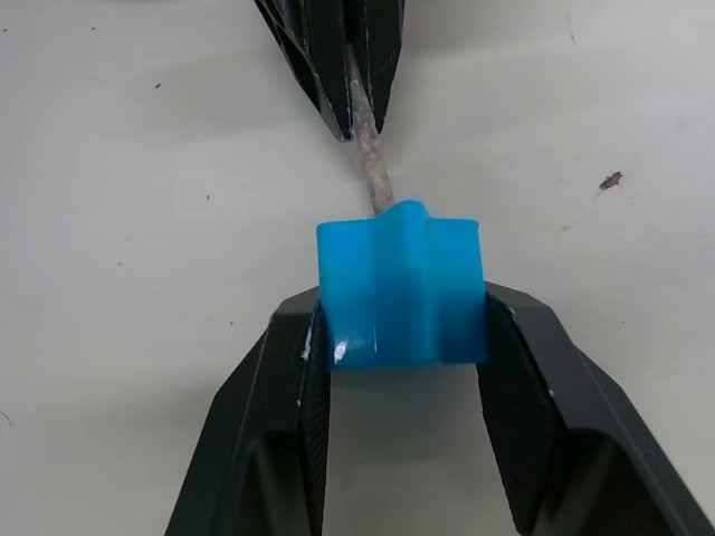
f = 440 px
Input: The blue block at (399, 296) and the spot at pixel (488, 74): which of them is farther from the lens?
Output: spot at pixel (488, 74)
